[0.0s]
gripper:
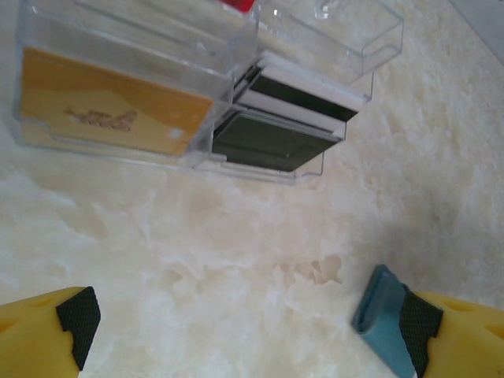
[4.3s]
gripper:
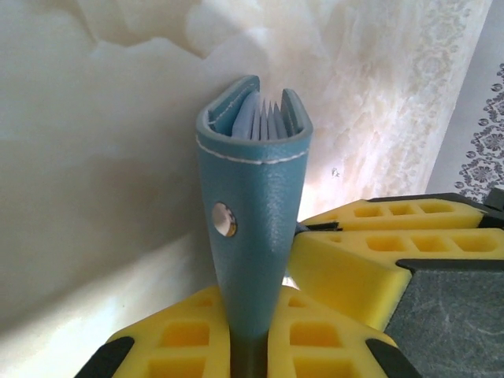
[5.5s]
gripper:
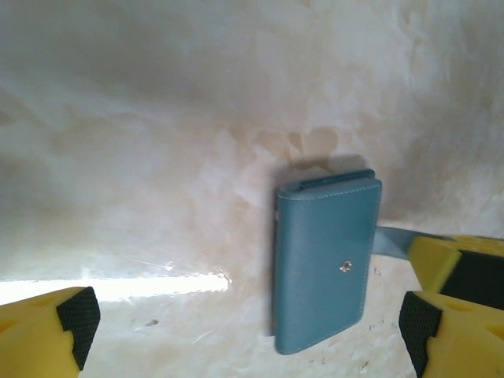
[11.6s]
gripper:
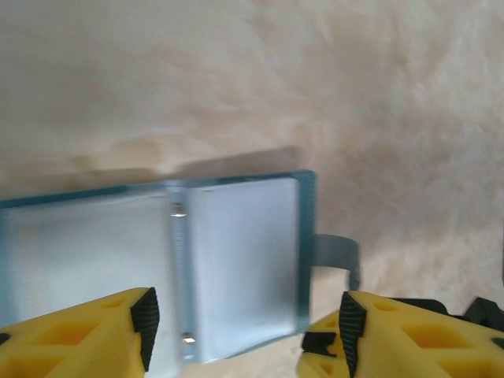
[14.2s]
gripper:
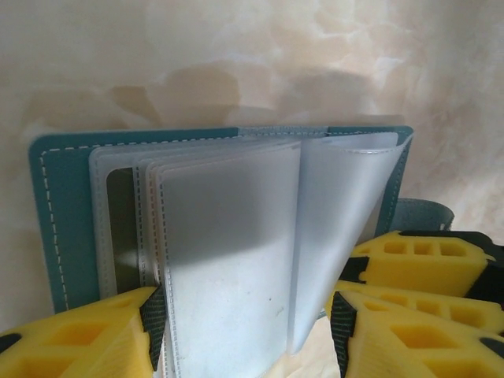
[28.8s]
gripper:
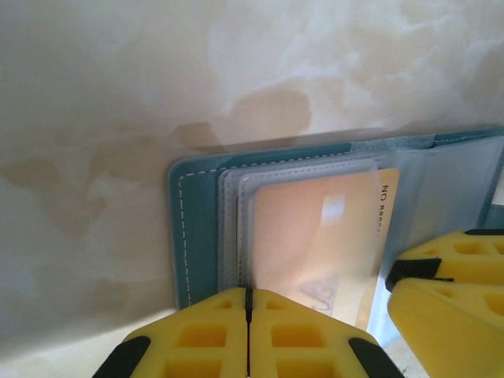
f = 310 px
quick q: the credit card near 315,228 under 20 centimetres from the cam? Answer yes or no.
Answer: Yes
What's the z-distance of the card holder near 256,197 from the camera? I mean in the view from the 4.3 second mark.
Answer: Around 5.5 centimetres
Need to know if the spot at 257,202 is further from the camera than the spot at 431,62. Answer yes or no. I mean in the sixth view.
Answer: No
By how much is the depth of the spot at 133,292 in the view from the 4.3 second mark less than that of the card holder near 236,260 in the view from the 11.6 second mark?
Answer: 5.8 centimetres
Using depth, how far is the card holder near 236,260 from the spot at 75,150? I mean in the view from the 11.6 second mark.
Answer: Around 9.2 centimetres
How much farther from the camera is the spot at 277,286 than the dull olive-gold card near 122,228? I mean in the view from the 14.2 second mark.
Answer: Around 3.5 centimetres
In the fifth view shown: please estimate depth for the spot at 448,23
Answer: Around 15.5 centimetres
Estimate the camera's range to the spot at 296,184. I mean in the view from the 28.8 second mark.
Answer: Around 8.5 centimetres
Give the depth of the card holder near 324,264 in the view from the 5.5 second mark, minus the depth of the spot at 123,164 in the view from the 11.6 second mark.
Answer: 4.2 centimetres
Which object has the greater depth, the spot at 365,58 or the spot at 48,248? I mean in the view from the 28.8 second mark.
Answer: The spot at 365,58
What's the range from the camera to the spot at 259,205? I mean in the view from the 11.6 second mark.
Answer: Around 16.5 centimetres
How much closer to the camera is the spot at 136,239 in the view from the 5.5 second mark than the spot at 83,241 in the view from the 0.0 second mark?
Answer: 3.7 centimetres
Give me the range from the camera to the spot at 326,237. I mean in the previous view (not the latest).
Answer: Around 11.5 centimetres
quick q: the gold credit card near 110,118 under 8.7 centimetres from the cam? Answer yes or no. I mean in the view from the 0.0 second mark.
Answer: No
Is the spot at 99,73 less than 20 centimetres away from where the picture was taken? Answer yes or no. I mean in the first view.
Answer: Yes
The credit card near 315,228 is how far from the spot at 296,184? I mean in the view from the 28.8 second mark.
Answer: Around 1.7 centimetres
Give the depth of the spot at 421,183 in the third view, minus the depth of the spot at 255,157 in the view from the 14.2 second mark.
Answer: 15.8 centimetres
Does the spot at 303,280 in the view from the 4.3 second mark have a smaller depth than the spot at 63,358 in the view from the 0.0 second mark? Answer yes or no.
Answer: No
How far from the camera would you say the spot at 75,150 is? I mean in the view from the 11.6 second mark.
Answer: Around 12.7 centimetres
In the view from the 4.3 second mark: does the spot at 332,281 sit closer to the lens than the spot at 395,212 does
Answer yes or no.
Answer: Yes
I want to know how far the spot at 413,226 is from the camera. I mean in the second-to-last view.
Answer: Around 18.7 centimetres
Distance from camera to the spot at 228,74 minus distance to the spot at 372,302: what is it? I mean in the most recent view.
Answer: Around -5.2 centimetres
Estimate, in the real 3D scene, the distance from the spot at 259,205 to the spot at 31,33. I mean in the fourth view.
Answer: Around 12.0 centimetres
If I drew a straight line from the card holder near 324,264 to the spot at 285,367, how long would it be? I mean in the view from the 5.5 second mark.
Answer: Around 8.9 centimetres
